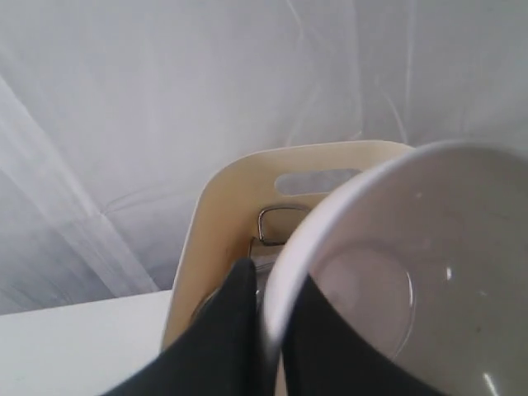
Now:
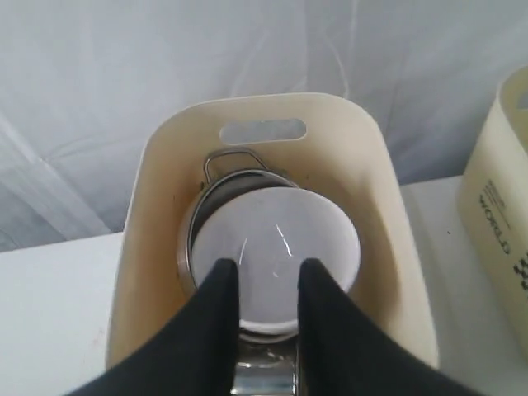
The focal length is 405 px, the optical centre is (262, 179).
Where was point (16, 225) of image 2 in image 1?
[69, 280]
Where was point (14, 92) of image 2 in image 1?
[80, 146]
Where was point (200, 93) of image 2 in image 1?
[254, 146]
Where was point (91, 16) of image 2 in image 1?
[155, 73]
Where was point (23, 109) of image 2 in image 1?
[87, 162]
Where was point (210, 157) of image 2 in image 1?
[264, 210]
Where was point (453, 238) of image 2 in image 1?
out of view
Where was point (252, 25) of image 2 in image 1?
[308, 78]
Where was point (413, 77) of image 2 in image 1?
[476, 127]
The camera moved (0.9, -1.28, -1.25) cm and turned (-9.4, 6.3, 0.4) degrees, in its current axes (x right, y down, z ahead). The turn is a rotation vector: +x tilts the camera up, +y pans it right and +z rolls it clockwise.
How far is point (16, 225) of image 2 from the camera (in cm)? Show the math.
In image 1: (69, 280)
Lens distortion: small
Corrected for the turn = (69, 280) rotated by (9.4, -6.3, -0.4) degrees = (18, 217)
Disparity in y = 217 - 225 = -8 px, too small to triangulate
Depth ≈ 52.2 cm
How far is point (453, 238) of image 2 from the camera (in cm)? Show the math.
In image 1: out of view, so can't triangulate
Depth ≈ 40.1 cm
